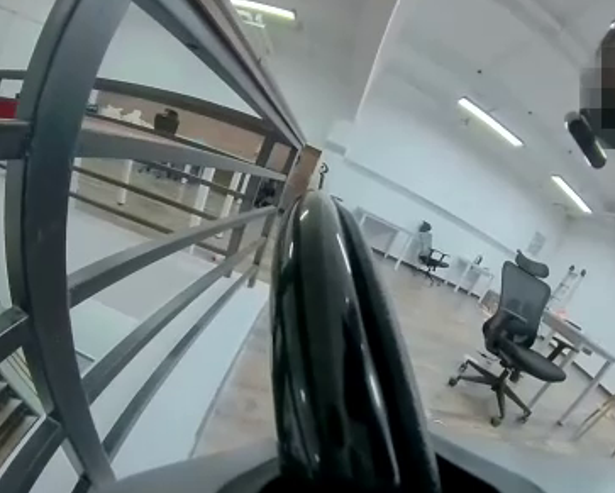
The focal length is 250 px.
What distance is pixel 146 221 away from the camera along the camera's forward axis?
1642 millimetres

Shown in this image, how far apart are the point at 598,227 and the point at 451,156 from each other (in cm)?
380.0

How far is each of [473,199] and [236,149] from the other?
489.6cm

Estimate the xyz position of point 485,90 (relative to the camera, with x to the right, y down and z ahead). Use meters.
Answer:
(2.574, -2.635, 3.256)

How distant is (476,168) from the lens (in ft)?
15.080

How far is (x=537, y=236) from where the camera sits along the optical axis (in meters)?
4.629

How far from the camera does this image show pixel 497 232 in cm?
479.4

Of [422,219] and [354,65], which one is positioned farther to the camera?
[422,219]

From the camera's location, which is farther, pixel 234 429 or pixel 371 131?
pixel 371 131

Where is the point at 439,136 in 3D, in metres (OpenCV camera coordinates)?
(2.461, -2.294, 4.587)

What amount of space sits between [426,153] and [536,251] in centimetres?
367.6

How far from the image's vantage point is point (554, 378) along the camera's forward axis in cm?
96.5

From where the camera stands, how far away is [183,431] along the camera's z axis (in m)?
0.646

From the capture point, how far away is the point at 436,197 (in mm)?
4881

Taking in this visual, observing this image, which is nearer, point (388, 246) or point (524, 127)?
point (524, 127)

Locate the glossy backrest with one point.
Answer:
(337,368)

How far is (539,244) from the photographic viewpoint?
465.9 cm

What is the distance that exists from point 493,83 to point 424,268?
145.10 inches
